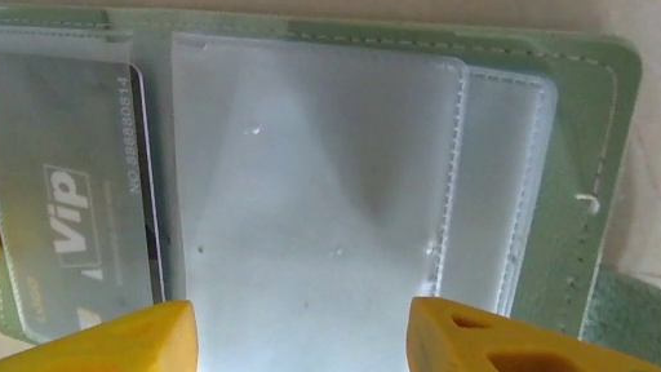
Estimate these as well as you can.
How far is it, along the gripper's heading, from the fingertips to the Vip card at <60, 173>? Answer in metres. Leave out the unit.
0.039

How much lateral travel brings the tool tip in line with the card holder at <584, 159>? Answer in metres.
right 0.045

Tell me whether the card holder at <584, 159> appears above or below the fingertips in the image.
above

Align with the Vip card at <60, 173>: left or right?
left

